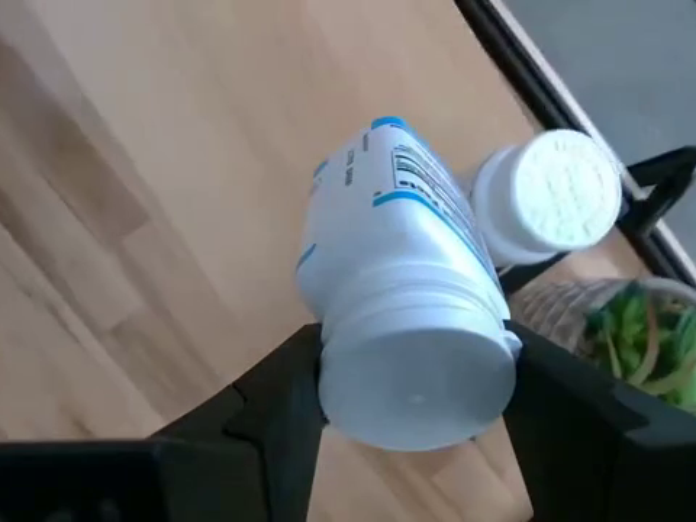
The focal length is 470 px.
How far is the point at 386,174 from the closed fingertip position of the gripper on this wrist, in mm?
42

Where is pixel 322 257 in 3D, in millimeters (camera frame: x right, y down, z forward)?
(-6, -1, 109)

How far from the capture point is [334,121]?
24.8cm

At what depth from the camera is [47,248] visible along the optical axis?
36.6cm

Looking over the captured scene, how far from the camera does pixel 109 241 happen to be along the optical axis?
0.37 metres

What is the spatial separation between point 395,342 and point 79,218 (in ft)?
1.19

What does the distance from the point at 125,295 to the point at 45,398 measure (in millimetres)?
95

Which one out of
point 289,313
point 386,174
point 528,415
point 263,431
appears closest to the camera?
point 263,431

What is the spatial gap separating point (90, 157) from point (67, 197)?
0.118ft

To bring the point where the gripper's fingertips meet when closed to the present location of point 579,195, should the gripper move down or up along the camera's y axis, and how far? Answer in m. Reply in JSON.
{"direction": "up", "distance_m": 0.042}

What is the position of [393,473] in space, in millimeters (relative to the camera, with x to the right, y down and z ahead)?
(37, 173, 380)

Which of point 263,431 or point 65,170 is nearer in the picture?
point 263,431

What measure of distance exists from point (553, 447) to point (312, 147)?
0.20m

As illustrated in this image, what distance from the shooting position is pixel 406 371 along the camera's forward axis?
3.43 inches

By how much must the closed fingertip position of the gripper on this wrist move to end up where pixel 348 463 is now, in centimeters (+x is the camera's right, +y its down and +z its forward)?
(-1.5, 14.3, 26.6)

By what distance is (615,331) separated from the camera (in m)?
0.28

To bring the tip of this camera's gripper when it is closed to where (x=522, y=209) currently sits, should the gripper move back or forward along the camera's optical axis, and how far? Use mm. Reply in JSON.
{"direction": "forward", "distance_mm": 55}

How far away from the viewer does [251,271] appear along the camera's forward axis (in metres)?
0.24

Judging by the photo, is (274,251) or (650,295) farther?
(650,295)

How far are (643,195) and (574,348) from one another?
21.6 centimetres

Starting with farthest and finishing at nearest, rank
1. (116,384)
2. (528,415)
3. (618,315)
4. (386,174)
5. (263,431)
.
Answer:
(116,384)
(618,315)
(386,174)
(528,415)
(263,431)

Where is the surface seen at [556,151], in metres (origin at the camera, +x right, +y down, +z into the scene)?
(0.073, -0.038, 0.161)

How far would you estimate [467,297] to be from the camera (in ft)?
0.29

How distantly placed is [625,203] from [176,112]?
0.38 metres

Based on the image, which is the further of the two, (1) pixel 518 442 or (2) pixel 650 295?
(2) pixel 650 295

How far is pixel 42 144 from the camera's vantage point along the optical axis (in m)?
0.37

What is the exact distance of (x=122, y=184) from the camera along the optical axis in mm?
374
